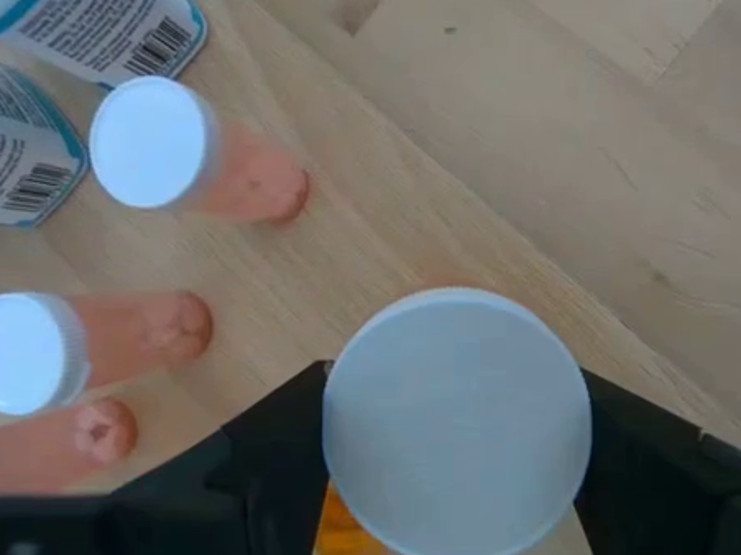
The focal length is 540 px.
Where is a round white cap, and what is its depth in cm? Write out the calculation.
Pixel: (155, 128)
Endpoints: (155, 77), (155, 207)
Size in pixels = 207 − 77 = 130 px
True size ≈ 2.6 cm
Distance = focal length × true size ÷ size in pixels = 540 × 2.6 ÷ 130 = 10.8 cm
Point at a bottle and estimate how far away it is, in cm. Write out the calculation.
Pixel: (173, 161)
Endpoints: (193, 208), (207, 104)
Size in pixels = √((207 − 193)² + (208 − 104)²) = 105 px
True size ≈ 2.2 cm
Distance = focal length × true size ÷ size in pixels = 540 × 2.2 ÷ 105 = 11.3 cm
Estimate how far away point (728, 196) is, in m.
0.183
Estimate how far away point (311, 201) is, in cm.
16.6
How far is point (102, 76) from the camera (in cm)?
15.2
